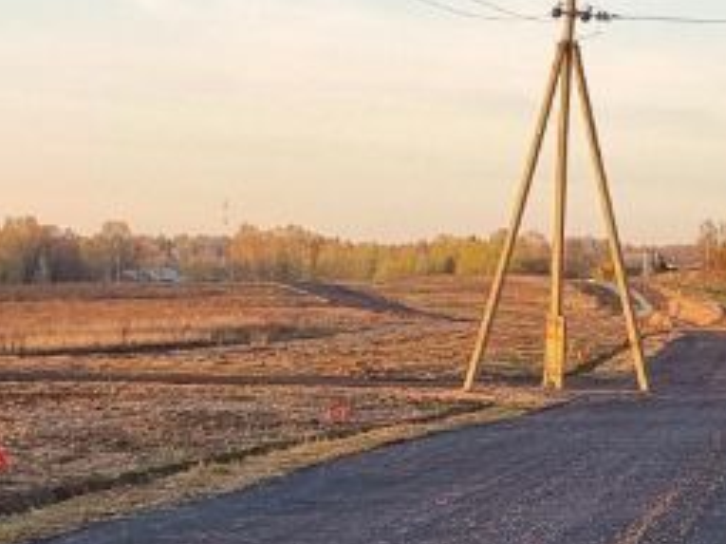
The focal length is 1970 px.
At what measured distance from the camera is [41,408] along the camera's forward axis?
33.7 meters

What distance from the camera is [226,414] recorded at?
32.1 meters

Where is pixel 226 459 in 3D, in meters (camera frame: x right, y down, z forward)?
(-1.65, 2.27, 24.02)

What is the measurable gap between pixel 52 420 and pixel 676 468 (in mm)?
10746

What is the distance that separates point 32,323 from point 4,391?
123 feet

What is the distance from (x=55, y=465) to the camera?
73.6ft

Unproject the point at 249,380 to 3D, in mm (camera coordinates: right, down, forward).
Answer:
(-2534, 2408, 44341)

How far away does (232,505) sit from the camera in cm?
1835

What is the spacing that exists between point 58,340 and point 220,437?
125 feet

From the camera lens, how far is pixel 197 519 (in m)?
17.1

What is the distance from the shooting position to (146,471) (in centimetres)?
2196

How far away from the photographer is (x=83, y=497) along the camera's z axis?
19.4 metres

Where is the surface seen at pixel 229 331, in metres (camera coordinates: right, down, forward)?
(-4.94, 2.20, 73.48)

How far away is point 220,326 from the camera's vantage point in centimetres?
7649

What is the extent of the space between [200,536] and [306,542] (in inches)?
38.6

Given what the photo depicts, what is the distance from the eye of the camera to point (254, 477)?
21603 mm
